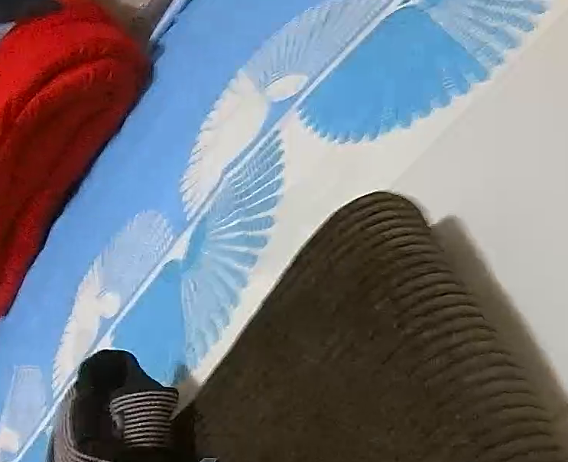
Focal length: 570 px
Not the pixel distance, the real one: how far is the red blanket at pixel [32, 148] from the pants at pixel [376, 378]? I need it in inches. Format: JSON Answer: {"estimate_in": 32.9}
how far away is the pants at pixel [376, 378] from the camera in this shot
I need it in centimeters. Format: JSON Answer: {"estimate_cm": 20.4}
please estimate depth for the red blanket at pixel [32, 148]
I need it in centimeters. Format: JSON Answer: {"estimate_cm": 87.9}
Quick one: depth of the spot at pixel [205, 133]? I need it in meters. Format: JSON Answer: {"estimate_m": 0.602}
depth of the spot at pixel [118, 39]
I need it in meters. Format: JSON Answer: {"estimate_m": 0.892}
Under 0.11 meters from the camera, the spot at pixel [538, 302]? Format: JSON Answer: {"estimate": false}
